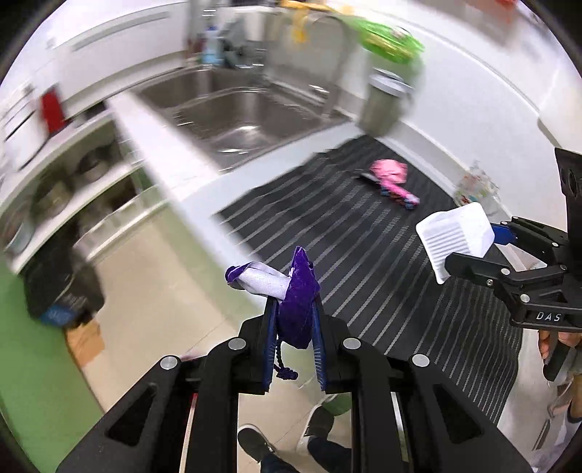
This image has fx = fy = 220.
Between pixel x=219, y=133 and pixel x=268, y=193, the one lying at greater depth is pixel x=219, y=133.
A straight line from pixel x=268, y=193 to pixel x=259, y=77 would be 20 inches long.
In this photo, of pixel x=364, y=335 and pixel x=259, y=77, the one closer to the camera is pixel x=364, y=335.
In this photo, of pixel x=276, y=119 and pixel x=306, y=150, the one closer to the camera is pixel x=306, y=150.
Along the camera's viewing axis, pixel x=409, y=205 is 14 inches out.
The segment joining pixel x=364, y=335 and pixel x=409, y=205 has a length of 10 inches.
